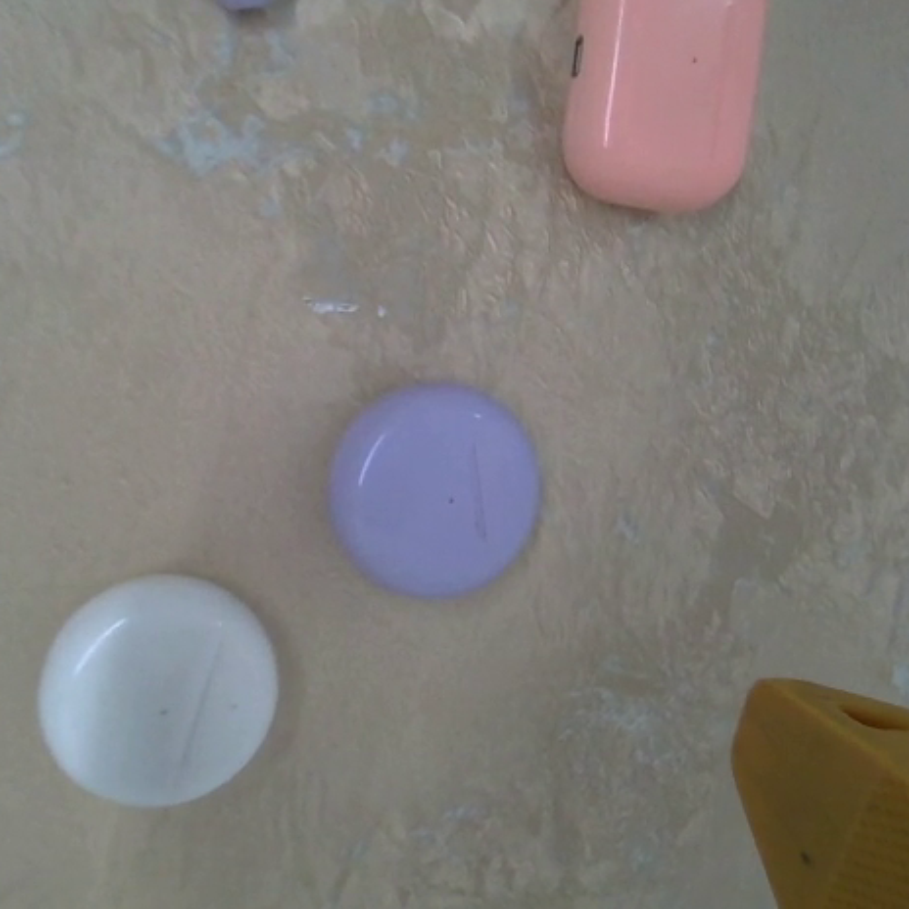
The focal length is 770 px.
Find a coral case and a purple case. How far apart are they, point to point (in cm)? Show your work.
Coral case: pixel (661, 83), depth ≈ 16.9 cm
Purple case: pixel (433, 488), depth ≈ 16.6 cm
Gap across the image ≈ 10.2 cm
Depth gap = 16.9 − 16.6 = 0.3 cm
Total distance = √(gap across the image² + depth gap²) = √(10.2² + 0.3²) = 10.2 cm
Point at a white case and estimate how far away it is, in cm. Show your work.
Position in the image: (159, 686)
Edge pixels: (37, 699), (277, 683)
Span in the image = √((277 − 37)² + (699 − 683)²) = 241 px
True span ≈ 4.9 cm
Depth = focal length × true span / span in the image = 770 × 4.9 / 241 = 15.7 cm
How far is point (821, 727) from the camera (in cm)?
7.8
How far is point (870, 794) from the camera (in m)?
0.071
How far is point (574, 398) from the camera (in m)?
0.196
